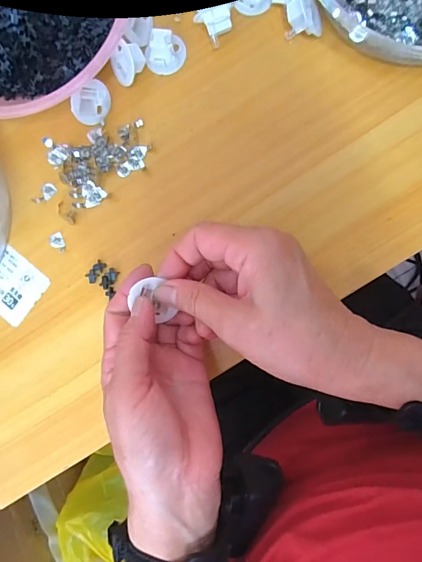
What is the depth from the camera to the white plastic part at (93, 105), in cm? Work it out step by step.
Opposite edges: (93, 79), (93, 126)
Actual size parallel to the image plane ≈ 3.7 cm
Apparent size = 126 - 79 = 47 px
Focal length ≈ 390 px
Distance = focal length · actual size / apparent size = 390 · 3.7 / 47 = 30.7 cm
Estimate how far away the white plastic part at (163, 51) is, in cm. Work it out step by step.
Opposite edges: (165, 28), (165, 76)
Actual size parallel to the image plane ≈ 3.7 cm
Apparent size = 76 - 28 = 48 px
Distance = focal length · actual size / apparent size = 390 · 3.7 / 48 = 30.1 cm
